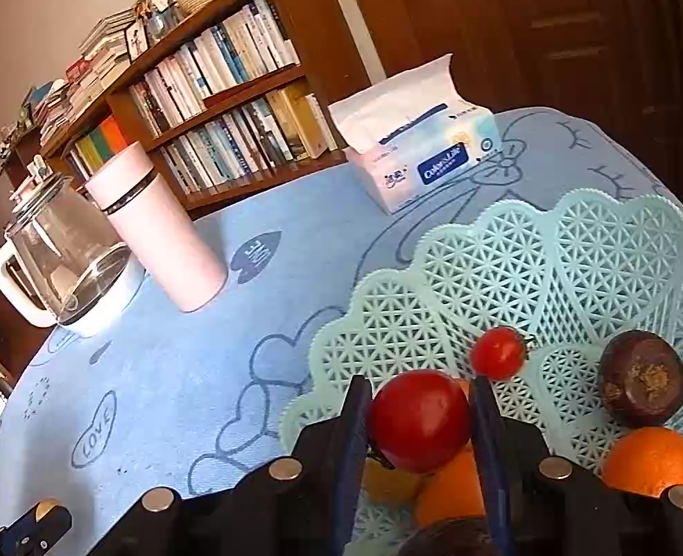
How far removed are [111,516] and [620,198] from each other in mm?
432

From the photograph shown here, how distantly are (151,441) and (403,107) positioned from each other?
0.351 m

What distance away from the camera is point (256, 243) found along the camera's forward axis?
444mm

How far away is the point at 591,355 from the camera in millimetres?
179

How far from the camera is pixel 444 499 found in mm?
136

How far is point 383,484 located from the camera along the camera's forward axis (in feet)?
0.500

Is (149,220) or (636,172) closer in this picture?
(636,172)

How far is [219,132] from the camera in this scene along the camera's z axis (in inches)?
49.54

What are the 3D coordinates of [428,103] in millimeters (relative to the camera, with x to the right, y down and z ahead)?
(76, -163, 368)

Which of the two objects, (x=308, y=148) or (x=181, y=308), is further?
(x=308, y=148)

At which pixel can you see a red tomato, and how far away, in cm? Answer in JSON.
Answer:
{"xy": [419, 420], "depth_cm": 10.1}

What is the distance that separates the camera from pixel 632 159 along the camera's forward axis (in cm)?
29.7

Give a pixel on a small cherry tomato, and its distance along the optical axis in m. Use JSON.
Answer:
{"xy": [497, 352], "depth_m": 0.184}

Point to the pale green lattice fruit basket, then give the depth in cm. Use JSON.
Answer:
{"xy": [663, 258], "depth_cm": 15.7}

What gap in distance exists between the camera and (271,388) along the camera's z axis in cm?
26.9

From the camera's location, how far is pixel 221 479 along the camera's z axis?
0.759 feet

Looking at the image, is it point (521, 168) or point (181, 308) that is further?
point (181, 308)

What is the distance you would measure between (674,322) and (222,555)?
0.646 feet

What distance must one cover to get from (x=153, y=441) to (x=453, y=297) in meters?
0.242

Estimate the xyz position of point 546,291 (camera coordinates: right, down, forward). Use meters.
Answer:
(0.106, 0.007, 0.203)
